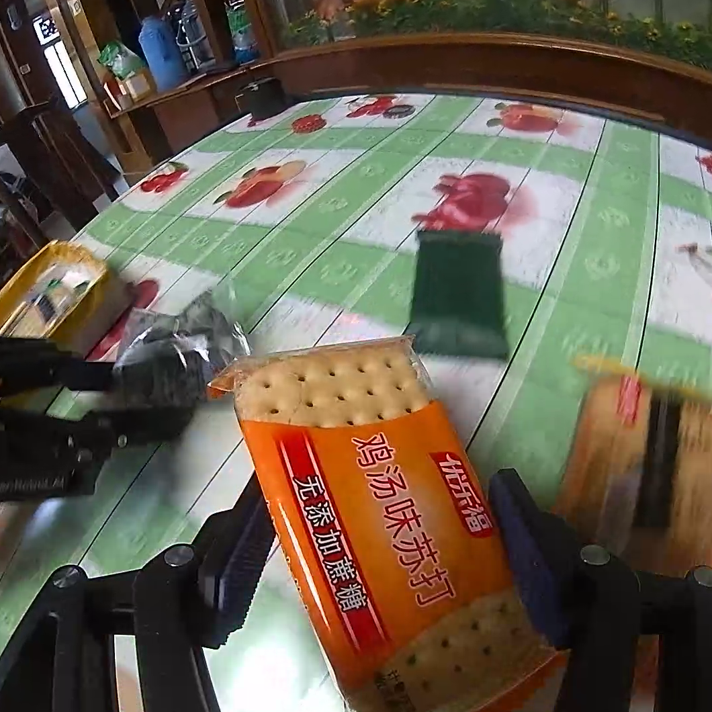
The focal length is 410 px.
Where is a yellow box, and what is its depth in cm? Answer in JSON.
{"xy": [68, 257], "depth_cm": 31.8}
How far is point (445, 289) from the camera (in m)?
0.224
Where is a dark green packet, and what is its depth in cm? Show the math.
Location: (461, 294)
Opposite edges: (412, 288), (503, 297)
Size in the image = sqrt((503 - 412)^2 + (297 - 288)^2) = 91 px
Real size ≈ 5.1 cm
Depth = focal length * real size / size in the image = 410 * 5.1 / 91 = 23.0 cm
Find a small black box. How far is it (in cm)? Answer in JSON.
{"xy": [262, 99], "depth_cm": 48.7}
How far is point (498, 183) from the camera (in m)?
0.285
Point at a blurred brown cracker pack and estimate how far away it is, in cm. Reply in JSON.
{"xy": [649, 462], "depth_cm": 12.9}
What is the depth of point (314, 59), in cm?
105.4
